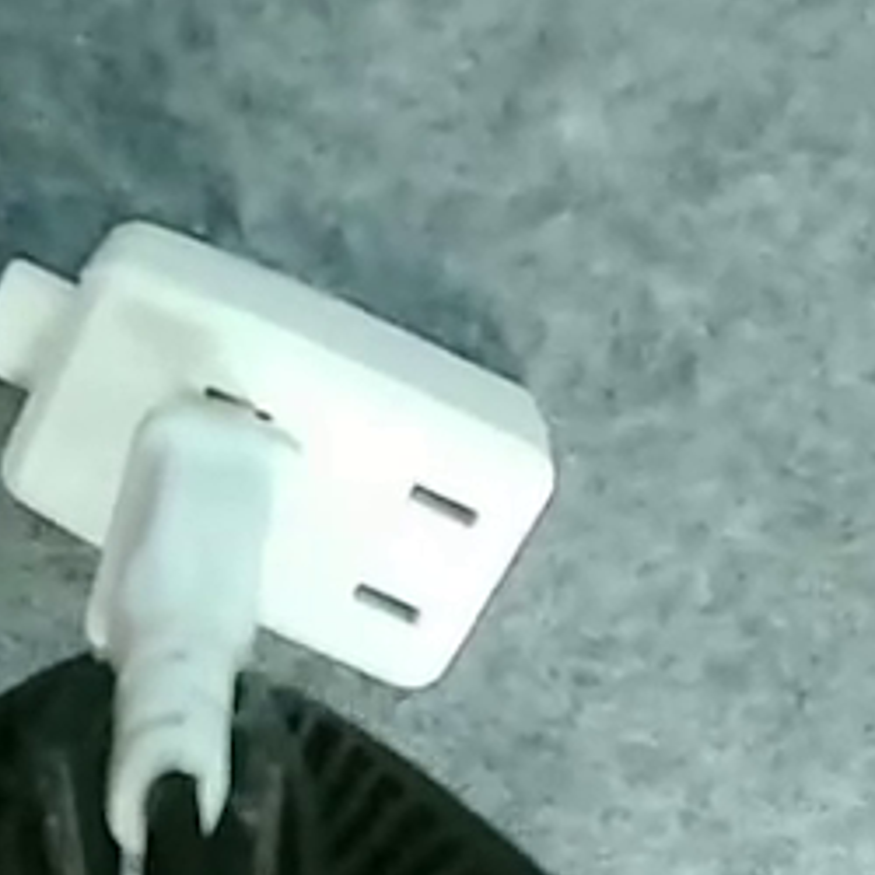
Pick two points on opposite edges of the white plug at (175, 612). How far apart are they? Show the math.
True span ≈ 3.7 cm
Endpoints: (123, 853), (222, 402)
Span in pixels = √((222 − 123)² + (853 − 402)²) = 462 px
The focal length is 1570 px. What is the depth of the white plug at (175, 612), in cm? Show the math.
Distance from the camera = focal length × true span / span in pixels = 1570 × 3.7 / 462 = 12.6 cm
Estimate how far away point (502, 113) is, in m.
0.134
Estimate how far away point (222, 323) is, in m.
0.128
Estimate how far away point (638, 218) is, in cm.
13.9
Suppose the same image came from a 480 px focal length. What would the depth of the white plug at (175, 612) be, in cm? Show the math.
Distance from the camera = focal length × true span / span in pixels = 480 × 3.7 / 462 = 3.8 cm
